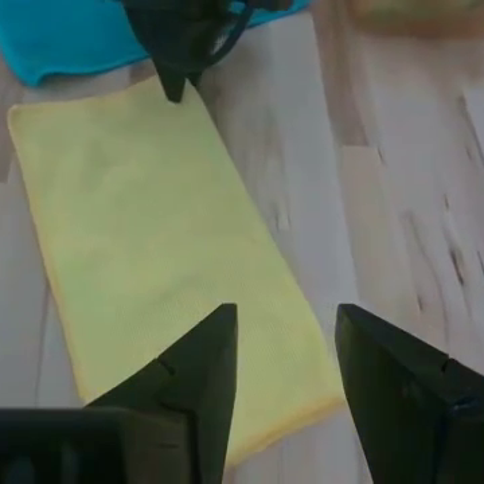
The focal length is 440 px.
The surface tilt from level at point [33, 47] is 5°.
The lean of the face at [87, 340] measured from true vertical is 90°.
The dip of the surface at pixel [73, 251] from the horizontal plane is 1°.
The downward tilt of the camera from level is 66°.
